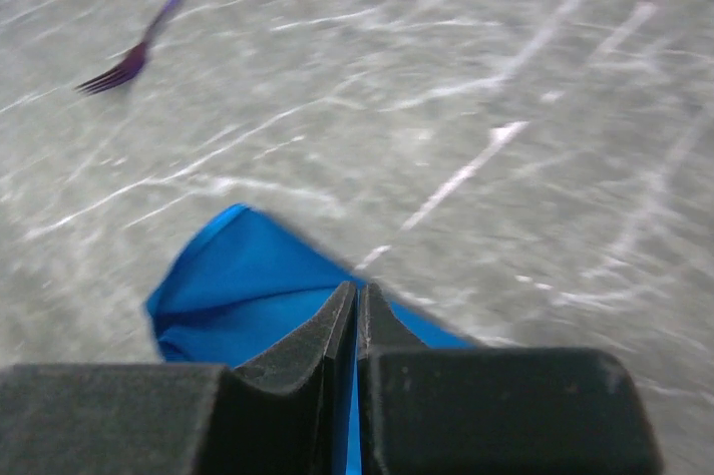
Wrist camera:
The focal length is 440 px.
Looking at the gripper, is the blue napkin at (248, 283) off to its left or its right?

Left

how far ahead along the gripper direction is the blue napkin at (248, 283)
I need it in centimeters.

About 6.7 cm

